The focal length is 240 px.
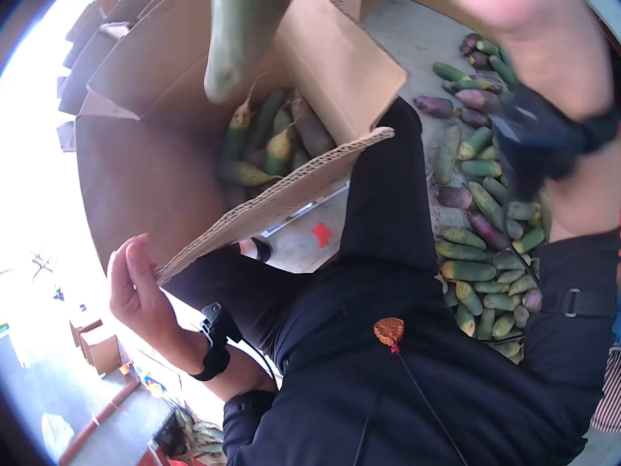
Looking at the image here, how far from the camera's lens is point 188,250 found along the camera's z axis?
17.7 centimetres

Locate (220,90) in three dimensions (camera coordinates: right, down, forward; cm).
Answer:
(-8.8, -13.1, 18.3)

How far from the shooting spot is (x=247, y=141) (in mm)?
567

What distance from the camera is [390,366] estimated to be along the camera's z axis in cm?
19.1

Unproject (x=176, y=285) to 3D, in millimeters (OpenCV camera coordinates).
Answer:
(-242, 91, 371)

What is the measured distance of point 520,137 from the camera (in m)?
0.058

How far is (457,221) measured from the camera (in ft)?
2.255

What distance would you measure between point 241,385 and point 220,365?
54mm

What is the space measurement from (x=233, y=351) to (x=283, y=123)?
519mm

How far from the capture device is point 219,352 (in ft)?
0.863

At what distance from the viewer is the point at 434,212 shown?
2.312ft

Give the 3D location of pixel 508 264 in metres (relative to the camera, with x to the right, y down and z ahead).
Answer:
(0.616, 0.100, 0.558)

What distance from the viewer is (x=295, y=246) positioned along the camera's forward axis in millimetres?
776

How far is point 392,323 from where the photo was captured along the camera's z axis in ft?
0.818
